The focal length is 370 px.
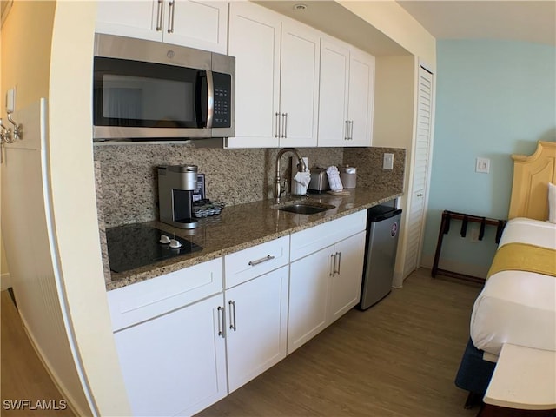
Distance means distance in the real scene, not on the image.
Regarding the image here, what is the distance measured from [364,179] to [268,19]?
1859mm

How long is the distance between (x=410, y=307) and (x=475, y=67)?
230cm

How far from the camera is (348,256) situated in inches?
103

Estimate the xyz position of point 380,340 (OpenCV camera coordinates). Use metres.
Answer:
(0.73, 0.93, 2.58)

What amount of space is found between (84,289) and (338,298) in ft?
5.87

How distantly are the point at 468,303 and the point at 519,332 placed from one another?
1.61 meters

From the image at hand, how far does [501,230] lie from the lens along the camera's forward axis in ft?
11.2

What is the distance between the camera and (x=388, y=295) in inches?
129

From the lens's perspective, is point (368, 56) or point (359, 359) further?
point (368, 56)

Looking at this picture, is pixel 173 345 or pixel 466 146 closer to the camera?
pixel 173 345

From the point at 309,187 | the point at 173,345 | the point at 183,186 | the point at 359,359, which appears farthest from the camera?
the point at 309,187

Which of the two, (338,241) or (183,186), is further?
(338,241)

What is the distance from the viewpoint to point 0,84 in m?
2.31

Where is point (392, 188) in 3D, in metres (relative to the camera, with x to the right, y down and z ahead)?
(1.05, -0.19, 3.36)

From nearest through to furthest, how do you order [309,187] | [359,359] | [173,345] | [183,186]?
[173,345]
[183,186]
[359,359]
[309,187]

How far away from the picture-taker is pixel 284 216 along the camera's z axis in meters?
2.26

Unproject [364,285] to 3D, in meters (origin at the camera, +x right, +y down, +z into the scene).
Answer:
(0.68, 0.61, 2.90)

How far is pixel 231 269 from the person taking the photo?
5.56 feet

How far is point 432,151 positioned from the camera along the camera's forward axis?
3721 millimetres

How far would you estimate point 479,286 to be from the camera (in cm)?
356

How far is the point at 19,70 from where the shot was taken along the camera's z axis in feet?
4.98

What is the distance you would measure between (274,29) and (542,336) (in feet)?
6.92

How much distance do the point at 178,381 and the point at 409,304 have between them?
2198 millimetres
